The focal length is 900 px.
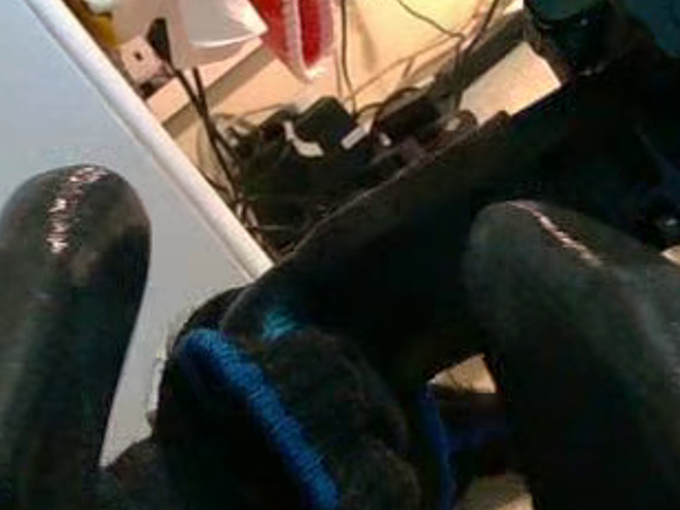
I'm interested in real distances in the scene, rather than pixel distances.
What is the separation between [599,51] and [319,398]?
60 mm

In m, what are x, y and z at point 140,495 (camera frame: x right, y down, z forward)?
(-0.024, 0.029, 0.108)

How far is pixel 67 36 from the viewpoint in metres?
0.325

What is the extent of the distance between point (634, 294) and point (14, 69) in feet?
0.950

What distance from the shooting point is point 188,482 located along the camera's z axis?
11.1 centimetres

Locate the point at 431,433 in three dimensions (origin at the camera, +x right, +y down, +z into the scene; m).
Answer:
(0.012, 0.025, 0.132)

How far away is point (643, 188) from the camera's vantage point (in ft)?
0.417

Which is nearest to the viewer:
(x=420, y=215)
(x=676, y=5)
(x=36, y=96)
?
(x=676, y=5)

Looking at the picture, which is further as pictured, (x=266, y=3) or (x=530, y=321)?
(x=266, y=3)

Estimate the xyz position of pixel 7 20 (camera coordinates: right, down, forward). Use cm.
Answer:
(-12.5, -8.7, 31.7)

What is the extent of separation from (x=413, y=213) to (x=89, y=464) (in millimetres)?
71

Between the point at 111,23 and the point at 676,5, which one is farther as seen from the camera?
the point at 111,23

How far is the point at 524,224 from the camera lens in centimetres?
9.5

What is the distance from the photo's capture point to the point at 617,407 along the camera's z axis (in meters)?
0.075

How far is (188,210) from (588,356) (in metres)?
0.273

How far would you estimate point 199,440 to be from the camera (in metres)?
0.112

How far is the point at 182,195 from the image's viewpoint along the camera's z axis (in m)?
0.339

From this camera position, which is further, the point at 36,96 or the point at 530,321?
the point at 36,96

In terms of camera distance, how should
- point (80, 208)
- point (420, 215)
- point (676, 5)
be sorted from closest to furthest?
1. point (80, 208)
2. point (676, 5)
3. point (420, 215)

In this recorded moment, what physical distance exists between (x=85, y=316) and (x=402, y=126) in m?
0.815

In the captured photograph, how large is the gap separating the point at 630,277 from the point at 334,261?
2.25 inches

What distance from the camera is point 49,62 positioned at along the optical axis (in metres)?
0.322

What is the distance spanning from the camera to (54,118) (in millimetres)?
322
